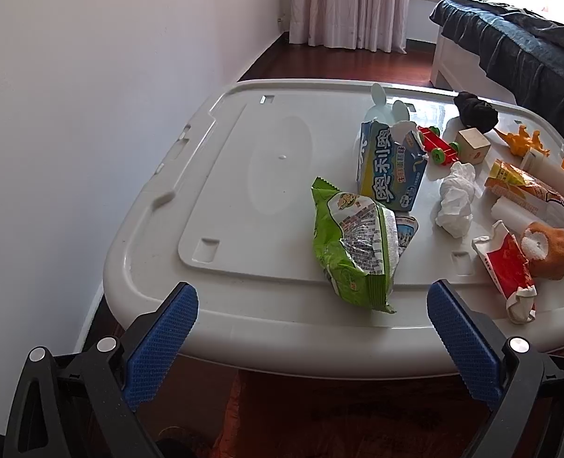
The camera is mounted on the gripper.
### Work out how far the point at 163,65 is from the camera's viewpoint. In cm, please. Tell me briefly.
The distance between the lens and the point at 163,65 is 62.5 cm.

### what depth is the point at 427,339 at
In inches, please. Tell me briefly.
The distance between the lens and the point at 427,339 is 6.8 in.

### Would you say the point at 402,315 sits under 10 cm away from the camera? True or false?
false

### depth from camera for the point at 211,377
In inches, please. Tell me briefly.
From the lens, the point at 211,377 is about 20.2 in away.

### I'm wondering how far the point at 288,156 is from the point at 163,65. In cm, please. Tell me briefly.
Going straight from the point at 163,65 to the point at 288,156 covers 56.0 cm.

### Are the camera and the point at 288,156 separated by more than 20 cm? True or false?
true

